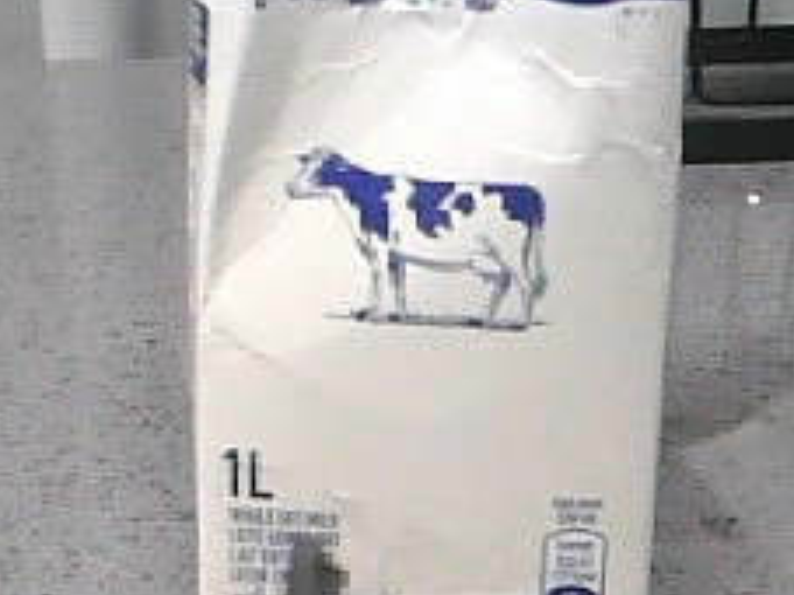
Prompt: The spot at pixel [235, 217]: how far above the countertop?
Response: about 8.0cm

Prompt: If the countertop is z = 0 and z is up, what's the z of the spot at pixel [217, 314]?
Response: about 6.5cm

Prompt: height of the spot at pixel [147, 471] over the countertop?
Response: about 0.0cm

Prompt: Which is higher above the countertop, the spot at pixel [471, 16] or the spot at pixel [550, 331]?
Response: the spot at pixel [471, 16]

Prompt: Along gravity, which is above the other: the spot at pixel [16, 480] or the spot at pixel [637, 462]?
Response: the spot at pixel [637, 462]

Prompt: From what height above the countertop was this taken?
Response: about 16.5cm

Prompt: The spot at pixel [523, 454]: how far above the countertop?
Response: about 4.2cm

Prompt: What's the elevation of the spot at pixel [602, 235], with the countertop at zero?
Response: about 7.9cm

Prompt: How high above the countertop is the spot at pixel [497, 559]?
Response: about 2.3cm

